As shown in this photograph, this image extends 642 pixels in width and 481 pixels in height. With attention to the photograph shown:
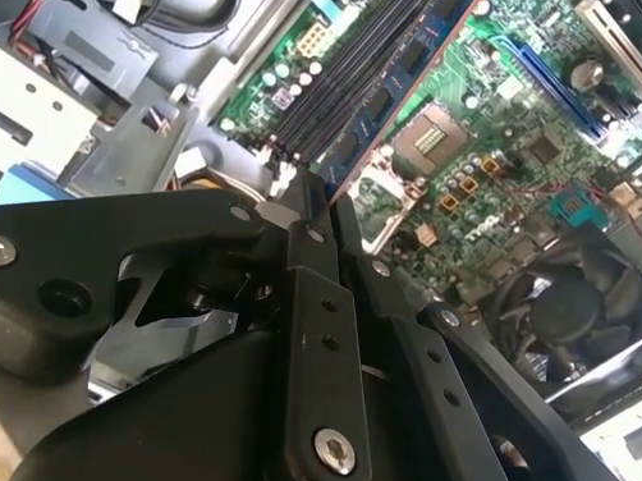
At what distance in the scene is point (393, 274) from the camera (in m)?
0.123

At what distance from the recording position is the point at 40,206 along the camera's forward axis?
0.079 meters

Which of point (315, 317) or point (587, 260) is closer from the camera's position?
point (315, 317)

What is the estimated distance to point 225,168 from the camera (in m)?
0.358

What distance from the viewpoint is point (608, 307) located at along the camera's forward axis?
0.938 ft

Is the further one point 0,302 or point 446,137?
point 446,137

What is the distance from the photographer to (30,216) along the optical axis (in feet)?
0.251

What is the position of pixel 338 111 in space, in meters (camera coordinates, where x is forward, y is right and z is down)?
(0.324, 0.011, -0.083)

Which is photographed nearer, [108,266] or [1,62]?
[108,266]

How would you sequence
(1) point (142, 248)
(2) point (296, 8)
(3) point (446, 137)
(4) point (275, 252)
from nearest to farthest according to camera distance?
(1) point (142, 248)
(4) point (275, 252)
(2) point (296, 8)
(3) point (446, 137)

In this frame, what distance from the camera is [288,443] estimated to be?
6.1 centimetres

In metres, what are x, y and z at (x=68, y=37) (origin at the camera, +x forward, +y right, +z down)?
(0.255, -0.133, -0.107)

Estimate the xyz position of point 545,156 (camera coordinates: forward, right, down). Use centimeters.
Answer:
(35.5, 15.6, -5.9)

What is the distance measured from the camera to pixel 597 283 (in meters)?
0.299

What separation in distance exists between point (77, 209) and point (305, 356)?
0.046m

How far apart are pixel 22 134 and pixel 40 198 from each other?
24mm

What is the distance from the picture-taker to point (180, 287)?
104mm

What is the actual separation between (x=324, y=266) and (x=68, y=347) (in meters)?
0.055

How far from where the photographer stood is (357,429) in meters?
0.068

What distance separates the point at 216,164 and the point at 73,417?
1.012 ft

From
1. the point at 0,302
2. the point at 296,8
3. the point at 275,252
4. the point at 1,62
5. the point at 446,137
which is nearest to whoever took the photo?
the point at 0,302

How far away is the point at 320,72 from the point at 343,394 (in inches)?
10.53

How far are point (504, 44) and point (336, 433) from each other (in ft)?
0.979
